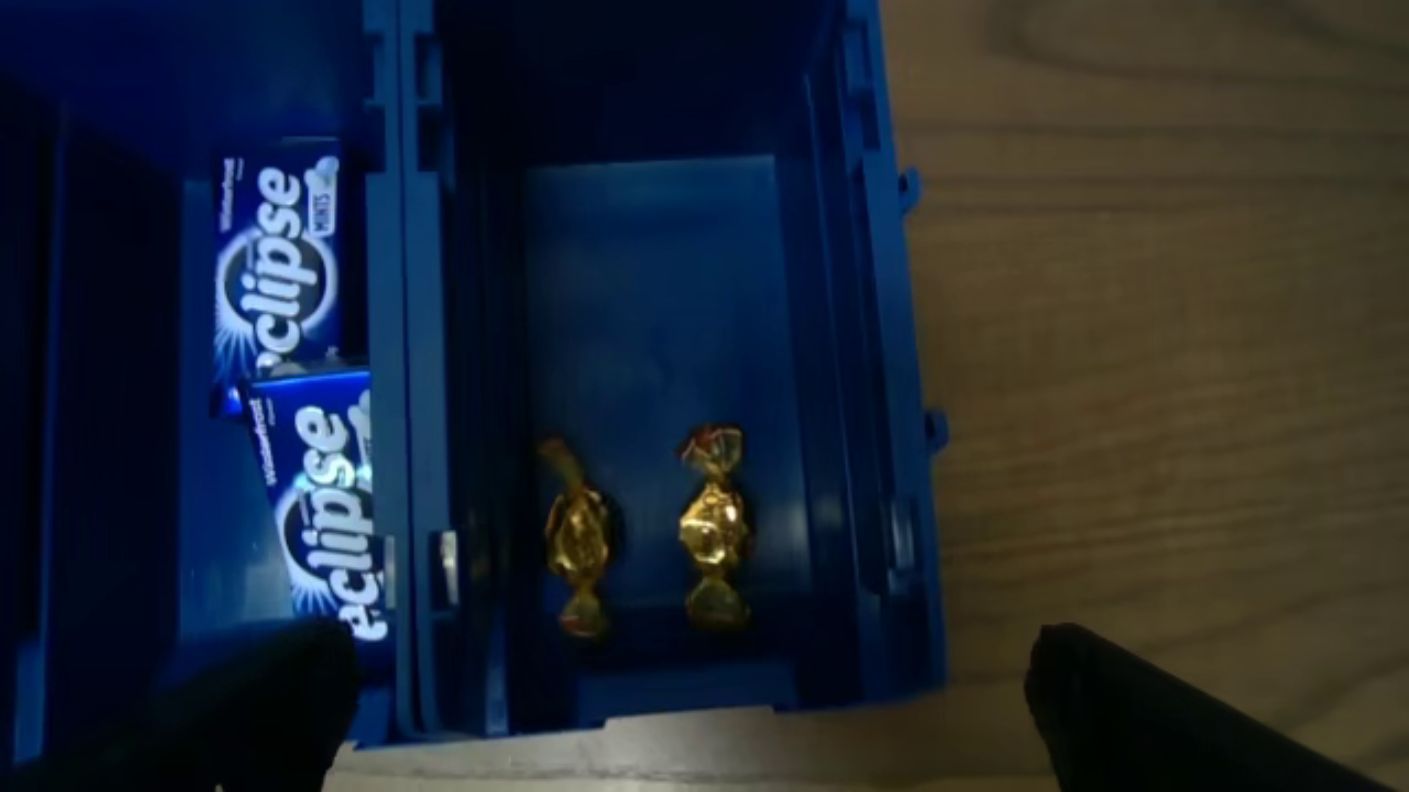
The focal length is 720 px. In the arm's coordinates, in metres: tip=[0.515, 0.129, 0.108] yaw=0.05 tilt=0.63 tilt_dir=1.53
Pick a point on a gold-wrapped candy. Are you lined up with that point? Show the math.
Gold-wrapped candy: at (712, 449)
Going straight down, the gripper lands at: (678, 557)
Offset right in the picture ~ 0.010 m
Offset up in the picture ~ 0.032 m
Picture right, in the arm's axes = (cos(yaw), sin(yaw)) = (cos(0.05), sin(0.05)) = (0.999, 0.050)
Picture up, in the arm's axes = (-sin(yaw), cos(yaw)) = (-0.050, 0.999)
Move = offset right * picture right + offset up * picture up = 0.010 * (0.999, 0.050) + 0.032 * (-0.050, 0.999) = (0.008, 0.032) m
New position = tip + move = (0.515, 0.129) + (0.008, 0.032) = (0.523, 0.161) m
Length of the move = sqrt(0.008**2 + 0.032**2) = 0.033 m
Lined up (within 0.02 m)? 0.033 >= 0.02, so no
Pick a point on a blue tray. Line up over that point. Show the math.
Blue tray: at (657, 190)
Going straight down, the gripper lands at: (678, 557)
Offset right in the picture ~ -0.010 m
Offset up in the picture ~ 0.113 m
Picture right, in the arm's axes = (cos(yaw), sin(yaw)) = (cos(0.05), sin(0.05)) = (0.999, 0.050)
Picture up, in the arm's axes = (-sin(yaw), cos(yaw)) = (-0.050, 0.999)
Move = offset right * picture right + offset up * picture up = -0.010 * (0.999, 0.050) + 0.113 * (-0.050, 0.999) = (-0.016, 0.112) m
New position = tip + move = (0.515, 0.129) + (-0.016, 0.112) = (0.499, 0.241) m
Length of the move = sqrt((-0.016)**2 + 0.112**2) = 0.113 m
Lined up to begin with (within 0.02 m)? 0.113 >= 0.02, so no
